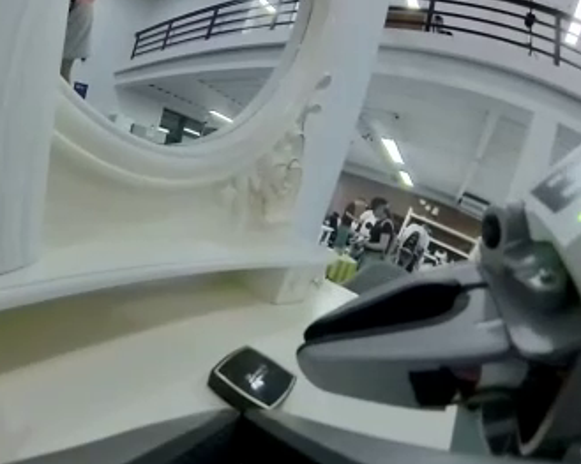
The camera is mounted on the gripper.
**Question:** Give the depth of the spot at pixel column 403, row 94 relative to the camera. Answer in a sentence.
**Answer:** The spot at pixel column 403, row 94 is at a depth of 9.4 feet.

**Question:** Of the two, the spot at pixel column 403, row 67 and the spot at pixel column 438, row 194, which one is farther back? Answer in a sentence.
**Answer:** Given the spot at pixel column 403, row 67 and the spot at pixel column 438, row 194, the farther one from the lens is the spot at pixel column 438, row 194.

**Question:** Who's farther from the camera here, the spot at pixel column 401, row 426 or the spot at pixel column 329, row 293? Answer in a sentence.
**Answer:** Of the spot at pixel column 401, row 426 and the spot at pixel column 329, row 293, the more remote from the camera is the spot at pixel column 329, row 293.

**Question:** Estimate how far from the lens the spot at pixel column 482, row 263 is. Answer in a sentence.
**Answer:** The spot at pixel column 482, row 263 has a depth from the camera of 0.4 feet.

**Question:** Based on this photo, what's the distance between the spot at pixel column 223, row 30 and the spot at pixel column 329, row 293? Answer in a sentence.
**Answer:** The distance from the spot at pixel column 223, row 30 to the spot at pixel column 329, row 293 is 14.3 feet.

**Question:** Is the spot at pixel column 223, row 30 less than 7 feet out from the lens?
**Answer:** nope

